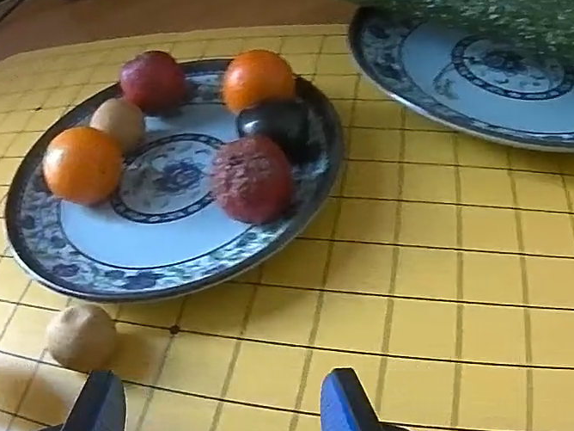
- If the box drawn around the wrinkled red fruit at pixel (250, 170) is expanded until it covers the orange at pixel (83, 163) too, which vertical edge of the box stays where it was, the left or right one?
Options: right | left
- right
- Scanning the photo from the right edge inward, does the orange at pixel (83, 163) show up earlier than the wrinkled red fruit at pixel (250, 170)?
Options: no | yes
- no
